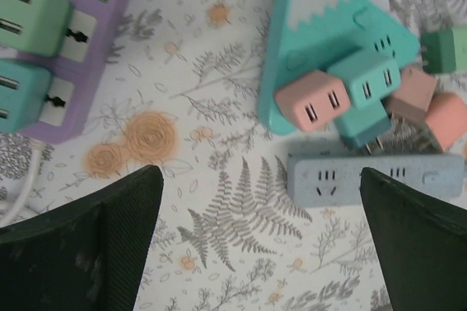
### To fix the centring error on the socket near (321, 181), should the camera be rotated left or right?
Right

### With scissors working down from the picture's top, which of the pink plug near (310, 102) or the socket do they reach first?
The pink plug

### In image coordinates where y increases downward, which object has the bigger y value: the socket or the pink plug?
The socket

### Would the pink plug be cut away before the middle if you cropped the photo bit by bit from its right side?
Yes

### Which vertical rule-of-thirds line is the socket nearer to: right or left?
Right

### Which vertical rule-of-thirds line is the pink plug nearer to: left or right?
Right

